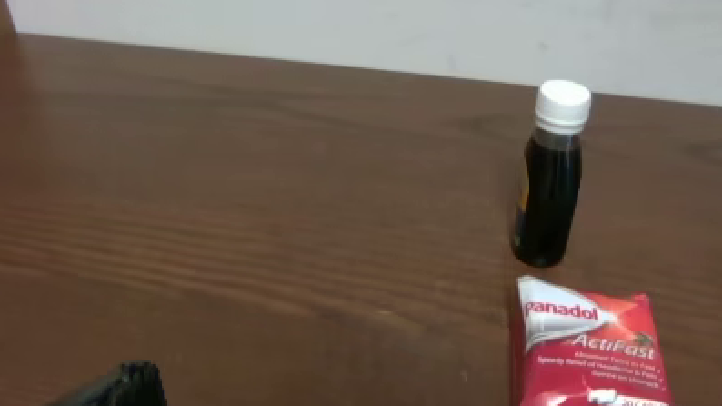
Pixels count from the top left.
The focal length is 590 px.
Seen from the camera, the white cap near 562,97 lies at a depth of 321 mm.
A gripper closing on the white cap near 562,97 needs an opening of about 28 mm.
